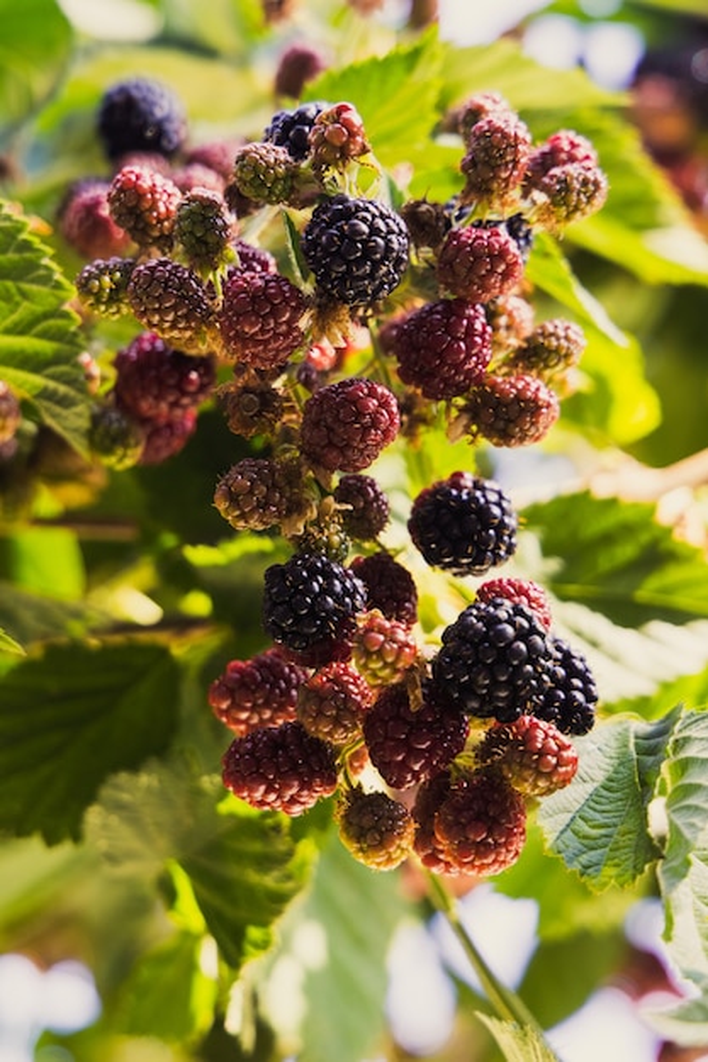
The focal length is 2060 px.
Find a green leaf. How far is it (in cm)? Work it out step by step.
Location: (204, 850)
Opposite edges: (106, 782), (286, 906)
Size in pixels = √((286 − 106)² + (906 − 782)²) = 219 px
True size ≈ 4.1 cm
Depth = focal length × true size ÷ size in pixels = 2060 × 4.1 ÷ 219 = 38.6 cm
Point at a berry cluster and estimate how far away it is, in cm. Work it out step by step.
Location: (326, 440)
Opposite edges: (279, 114), (455, 867)
Size in pixels = √((455 − 279)² + (867 − 114)²) = 773 px
True size ≈ 12.6 cm
Depth = focal length × true size ÷ size in pixels = 2060 × 12.6 ÷ 773 = 33.6 cm
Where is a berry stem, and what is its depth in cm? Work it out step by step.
Location: (477, 962)
Opposite edges: (423, 867), (549, 1049)
Size in pixels = √((549 − 423)² + (1049 − 867)²) = 221 px
True size ≈ 3.9 cm
Depth = focal length × true size ÷ size in pixels = 2060 × 3.9 ÷ 221 = 36.4 cm
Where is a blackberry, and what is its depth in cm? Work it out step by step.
Location: (494, 660)
Opposite edges: (479, 718), (510, 601)
Size in pixels = √((510 − 479)² + (718 − 601)²) = 121 px
True size ≈ 1.9 cm
Depth = focal length × true size ÷ size in pixels = 2060 × 1.9 ÷ 121 = 32.3 cm
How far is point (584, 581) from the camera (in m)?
0.425
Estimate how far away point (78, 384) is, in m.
0.374
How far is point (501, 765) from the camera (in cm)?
32.4
